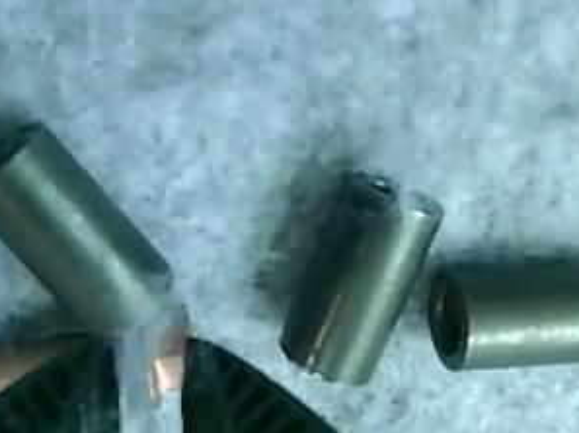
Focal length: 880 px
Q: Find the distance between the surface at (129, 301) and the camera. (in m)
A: about 0.142m
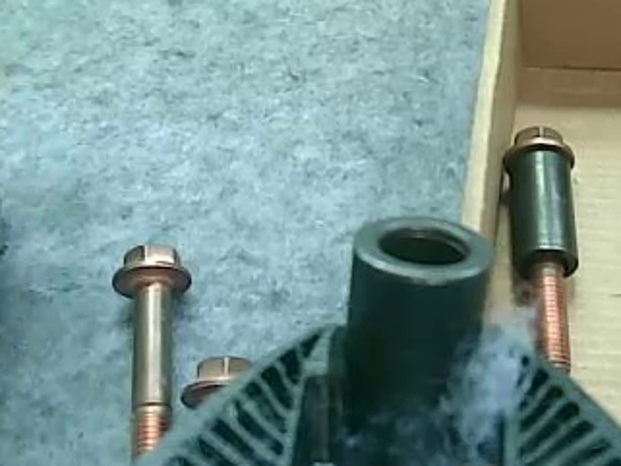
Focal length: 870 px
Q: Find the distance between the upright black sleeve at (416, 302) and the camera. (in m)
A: about 0.104m
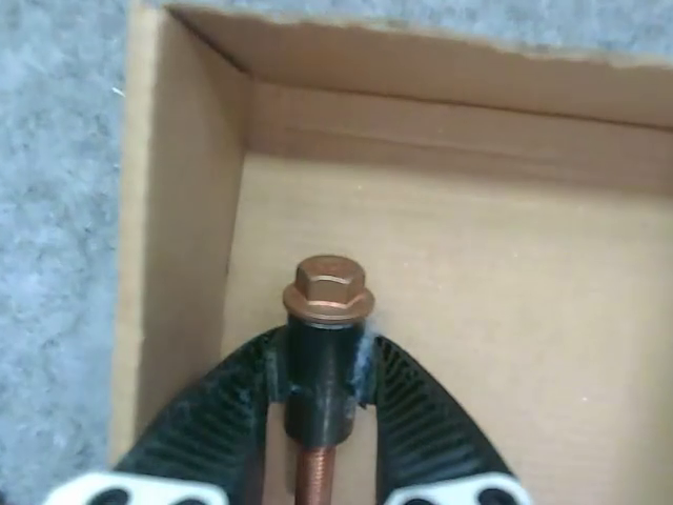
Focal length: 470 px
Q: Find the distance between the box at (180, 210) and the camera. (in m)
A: about 0.089m
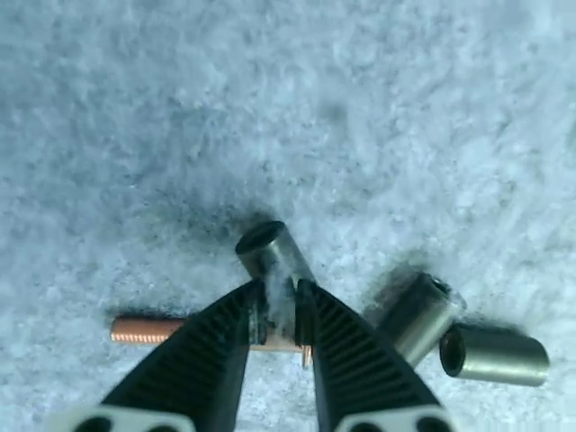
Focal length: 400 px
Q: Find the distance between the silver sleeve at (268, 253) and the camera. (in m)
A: about 0.114m
